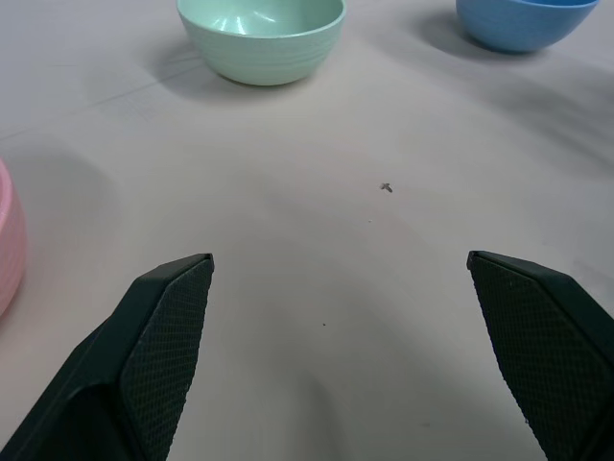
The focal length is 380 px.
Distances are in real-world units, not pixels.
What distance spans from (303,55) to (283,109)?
0.145 ft

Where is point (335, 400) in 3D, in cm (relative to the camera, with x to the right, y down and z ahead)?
(1.2, 6.9, 15.4)

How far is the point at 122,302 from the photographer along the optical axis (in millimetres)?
70

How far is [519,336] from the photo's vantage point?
0.259 ft

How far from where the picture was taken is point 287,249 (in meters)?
0.20

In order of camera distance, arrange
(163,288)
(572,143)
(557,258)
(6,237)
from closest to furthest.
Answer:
(163,288) → (6,237) → (557,258) → (572,143)

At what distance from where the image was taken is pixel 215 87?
310 millimetres

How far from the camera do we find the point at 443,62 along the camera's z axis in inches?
14.02

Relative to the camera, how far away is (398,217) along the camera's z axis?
0.22 meters

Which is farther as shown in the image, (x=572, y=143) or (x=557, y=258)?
(x=572, y=143)

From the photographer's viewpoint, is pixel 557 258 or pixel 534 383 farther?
pixel 557 258

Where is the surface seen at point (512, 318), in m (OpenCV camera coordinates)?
(0.045, 0.019, 0.082)

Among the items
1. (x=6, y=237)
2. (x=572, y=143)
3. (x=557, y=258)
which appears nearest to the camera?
(x=6, y=237)

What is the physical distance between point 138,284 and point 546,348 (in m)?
0.08

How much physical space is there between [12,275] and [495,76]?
0.39m

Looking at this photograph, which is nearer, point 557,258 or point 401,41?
point 557,258

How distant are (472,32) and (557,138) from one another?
0.570ft

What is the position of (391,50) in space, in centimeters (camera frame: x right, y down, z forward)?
(8.3, -17.8, 36.7)

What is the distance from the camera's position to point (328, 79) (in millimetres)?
321

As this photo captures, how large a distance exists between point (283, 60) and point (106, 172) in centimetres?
15.2

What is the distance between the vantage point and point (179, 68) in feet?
1.08

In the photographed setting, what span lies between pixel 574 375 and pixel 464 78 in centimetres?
33.4

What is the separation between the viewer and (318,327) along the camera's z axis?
0.569ft
